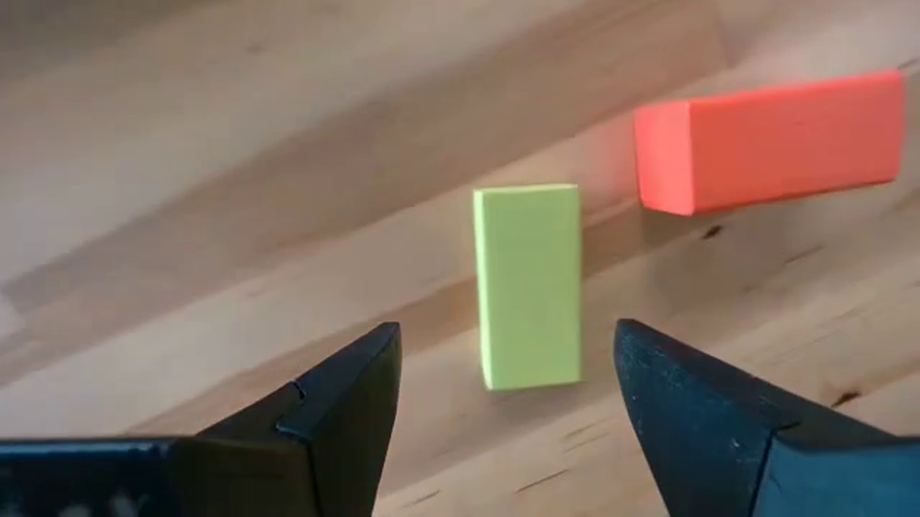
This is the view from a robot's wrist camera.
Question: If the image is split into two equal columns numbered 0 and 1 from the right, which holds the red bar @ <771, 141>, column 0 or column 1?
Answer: column 0

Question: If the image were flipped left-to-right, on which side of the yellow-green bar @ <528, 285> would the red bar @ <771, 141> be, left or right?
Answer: left

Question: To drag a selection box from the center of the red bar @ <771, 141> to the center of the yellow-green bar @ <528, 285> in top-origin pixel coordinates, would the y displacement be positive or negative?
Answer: positive

